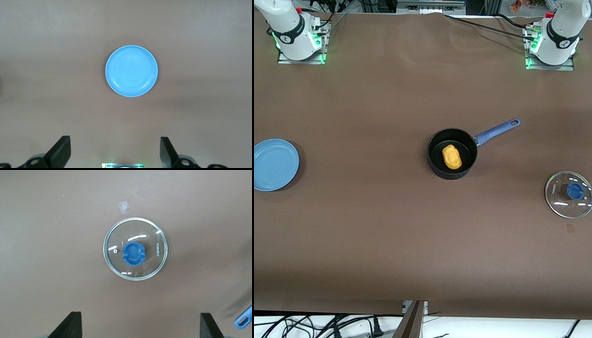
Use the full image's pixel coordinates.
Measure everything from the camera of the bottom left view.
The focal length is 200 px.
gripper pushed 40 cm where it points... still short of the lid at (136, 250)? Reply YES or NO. NO.
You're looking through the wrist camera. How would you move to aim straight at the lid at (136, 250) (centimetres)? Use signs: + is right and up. [-3.6, 1.0]
